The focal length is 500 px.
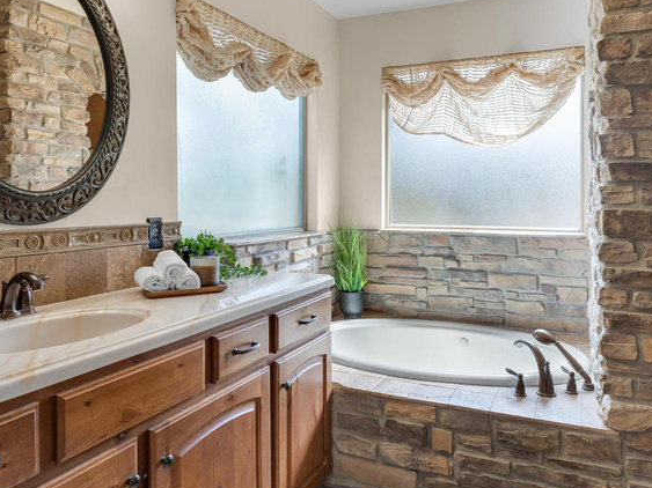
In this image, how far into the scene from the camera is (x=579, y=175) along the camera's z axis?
2.94 meters

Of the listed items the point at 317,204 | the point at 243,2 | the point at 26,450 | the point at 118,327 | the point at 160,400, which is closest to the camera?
the point at 26,450

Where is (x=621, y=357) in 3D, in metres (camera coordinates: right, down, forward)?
(1.03, 0.39, 1.68)

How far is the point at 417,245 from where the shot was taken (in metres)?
3.32

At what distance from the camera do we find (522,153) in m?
3.09

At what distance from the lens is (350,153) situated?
3541 millimetres

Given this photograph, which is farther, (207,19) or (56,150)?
(207,19)

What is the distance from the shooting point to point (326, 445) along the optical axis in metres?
2.17

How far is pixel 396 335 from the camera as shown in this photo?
3.20 metres

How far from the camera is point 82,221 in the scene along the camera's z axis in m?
1.80

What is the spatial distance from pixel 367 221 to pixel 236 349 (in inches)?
80.6

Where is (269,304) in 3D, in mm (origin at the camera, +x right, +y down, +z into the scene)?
(-188, 203, 1743)

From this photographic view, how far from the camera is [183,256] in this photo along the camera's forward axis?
6.77 ft

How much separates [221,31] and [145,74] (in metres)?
0.54

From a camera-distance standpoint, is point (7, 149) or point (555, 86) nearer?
point (7, 149)

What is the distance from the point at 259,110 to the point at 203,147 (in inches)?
21.9

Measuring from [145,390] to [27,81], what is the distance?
104 centimetres

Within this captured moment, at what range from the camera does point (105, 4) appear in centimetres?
181

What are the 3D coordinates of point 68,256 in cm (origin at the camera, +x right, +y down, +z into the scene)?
(-85, 3, 174)

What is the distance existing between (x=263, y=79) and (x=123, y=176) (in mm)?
1074

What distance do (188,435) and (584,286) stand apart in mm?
2412

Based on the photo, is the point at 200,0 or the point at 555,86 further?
the point at 555,86

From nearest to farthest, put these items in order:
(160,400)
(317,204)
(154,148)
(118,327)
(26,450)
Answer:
(26,450) → (160,400) → (118,327) → (154,148) → (317,204)
